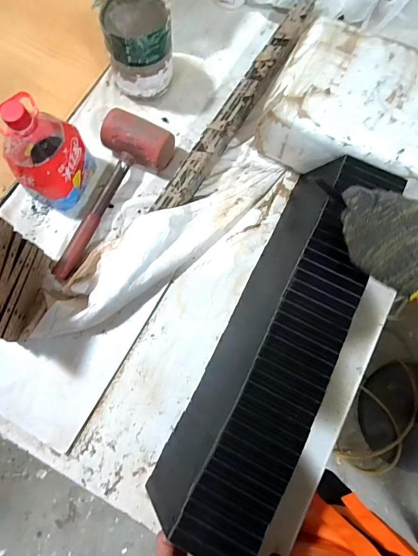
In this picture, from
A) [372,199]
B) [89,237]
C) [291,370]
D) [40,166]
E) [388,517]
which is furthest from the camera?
[388,517]

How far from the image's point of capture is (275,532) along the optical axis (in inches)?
17.91

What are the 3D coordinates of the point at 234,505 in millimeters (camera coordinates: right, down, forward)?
(28, 245, 359)

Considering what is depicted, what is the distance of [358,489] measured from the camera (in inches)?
47.65

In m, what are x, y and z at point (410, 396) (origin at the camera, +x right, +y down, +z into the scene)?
(0.737, 0.437, 1.228)

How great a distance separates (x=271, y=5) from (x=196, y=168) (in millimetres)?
379

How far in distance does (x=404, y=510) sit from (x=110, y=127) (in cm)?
152.9

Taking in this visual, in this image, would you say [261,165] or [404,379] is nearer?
[261,165]

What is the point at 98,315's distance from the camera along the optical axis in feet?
1.489

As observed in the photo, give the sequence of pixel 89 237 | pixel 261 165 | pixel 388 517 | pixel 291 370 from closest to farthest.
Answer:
pixel 291 370, pixel 89 237, pixel 261 165, pixel 388 517

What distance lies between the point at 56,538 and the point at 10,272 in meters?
1.157

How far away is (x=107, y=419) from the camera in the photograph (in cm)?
45.8

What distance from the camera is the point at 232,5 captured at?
2.054 feet

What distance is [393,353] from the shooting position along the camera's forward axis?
4.396ft

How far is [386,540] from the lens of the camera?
0.462m

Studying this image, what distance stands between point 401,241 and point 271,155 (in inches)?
10.79

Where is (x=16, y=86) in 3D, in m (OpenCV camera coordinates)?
(-0.330, -0.329, 0.557)

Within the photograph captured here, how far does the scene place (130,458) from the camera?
44.9cm

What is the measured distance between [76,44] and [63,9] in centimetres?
8.3

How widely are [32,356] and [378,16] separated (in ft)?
2.642

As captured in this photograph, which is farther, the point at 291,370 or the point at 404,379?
the point at 404,379

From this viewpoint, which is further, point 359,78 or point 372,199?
point 359,78

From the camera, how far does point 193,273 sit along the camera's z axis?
0.512 metres
